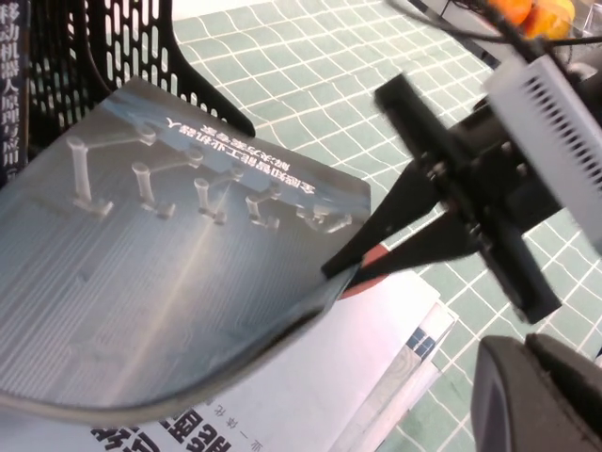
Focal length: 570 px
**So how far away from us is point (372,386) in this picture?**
It's roughly 0.335 m from the lens.

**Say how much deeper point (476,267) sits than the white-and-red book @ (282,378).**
Something like 0.284 m.

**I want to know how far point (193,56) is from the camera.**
Somewhere near 0.686 m.

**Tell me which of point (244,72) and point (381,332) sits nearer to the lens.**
Point (381,332) is closer to the camera.

